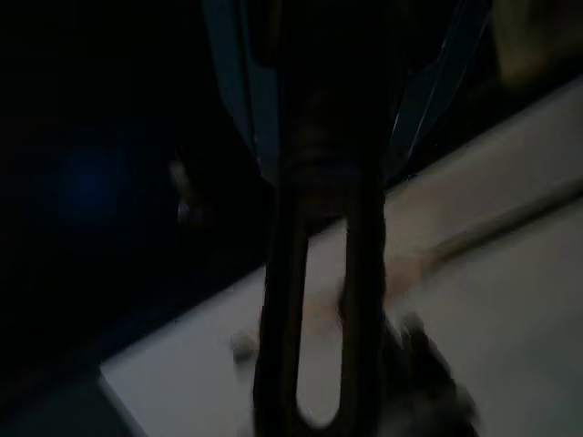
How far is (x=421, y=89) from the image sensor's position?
0.068 m

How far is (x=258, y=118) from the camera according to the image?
71 millimetres

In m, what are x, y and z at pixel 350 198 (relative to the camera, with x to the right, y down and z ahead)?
(0.011, -0.005, 0.065)

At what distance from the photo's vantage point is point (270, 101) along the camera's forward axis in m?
0.067

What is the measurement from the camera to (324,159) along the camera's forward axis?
0.065m

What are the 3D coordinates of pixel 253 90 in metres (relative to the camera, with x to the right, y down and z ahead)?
(-0.007, -0.026, 0.068)

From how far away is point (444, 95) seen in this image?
0.074 m

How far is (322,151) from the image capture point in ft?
0.213

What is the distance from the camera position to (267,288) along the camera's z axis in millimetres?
68

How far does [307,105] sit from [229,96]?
2.1 cm

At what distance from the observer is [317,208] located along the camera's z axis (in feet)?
0.218

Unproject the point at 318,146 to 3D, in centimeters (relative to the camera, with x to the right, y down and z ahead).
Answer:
(0.5, -1.4, 6.5)

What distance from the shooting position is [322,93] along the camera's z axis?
0.209ft
